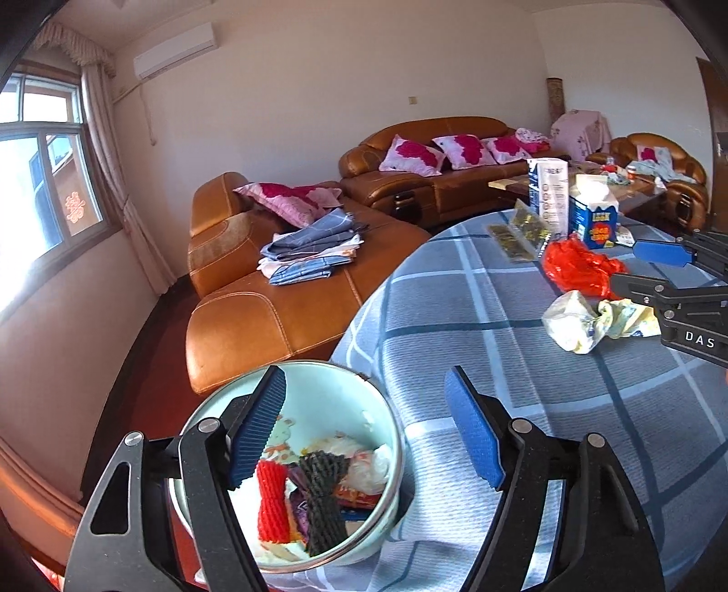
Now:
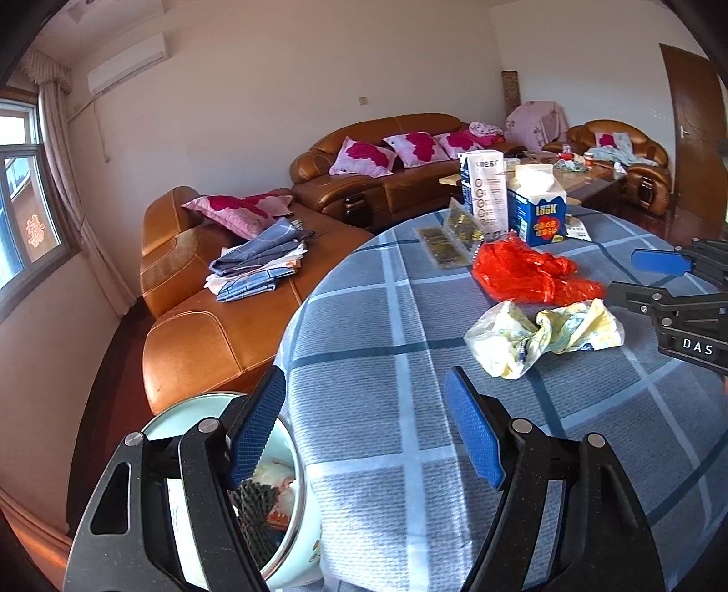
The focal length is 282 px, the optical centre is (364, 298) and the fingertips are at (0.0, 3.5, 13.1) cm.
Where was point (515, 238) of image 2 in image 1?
[577, 239]
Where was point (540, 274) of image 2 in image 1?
[598, 272]
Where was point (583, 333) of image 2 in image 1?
[634, 321]
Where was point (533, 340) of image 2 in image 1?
[598, 321]
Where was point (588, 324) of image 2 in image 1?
[638, 314]
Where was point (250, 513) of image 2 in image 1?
[321, 483]
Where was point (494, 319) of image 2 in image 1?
[566, 304]
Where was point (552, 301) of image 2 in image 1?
[608, 295]
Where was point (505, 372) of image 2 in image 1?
[576, 347]
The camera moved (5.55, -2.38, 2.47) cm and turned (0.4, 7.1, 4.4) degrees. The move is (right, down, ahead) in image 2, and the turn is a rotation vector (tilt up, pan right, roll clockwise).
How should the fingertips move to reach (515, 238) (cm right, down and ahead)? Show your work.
Same point in image 1: (577, 239)
Lens distortion: too large to triangulate
Depth ~ 28.3 cm
Right of the camera ~ 17.2 cm
Down from the camera ~ -6.9 cm
Offset = (right, down, depth) - fingertips = (17.2, -6.9, 28.3) - (0.0, 3.5, 13.1) = (17.2, -10.4, 15.2) cm
Would the fingertips close on that exact spot? no
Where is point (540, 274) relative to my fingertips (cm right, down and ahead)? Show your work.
Same point in image 1: (598, 272)
Lens distortion: too large to triangulate
Depth ~ 25.0 cm
Right of the camera ~ 18.3 cm
Down from the camera ~ -2.5 cm
Offset = (right, down, depth) - fingertips = (18.3, -2.5, 25.0) - (0.0, 3.5, 13.1) = (18.3, -6.0, 11.9) cm
Would the fingertips close on that exact spot? no
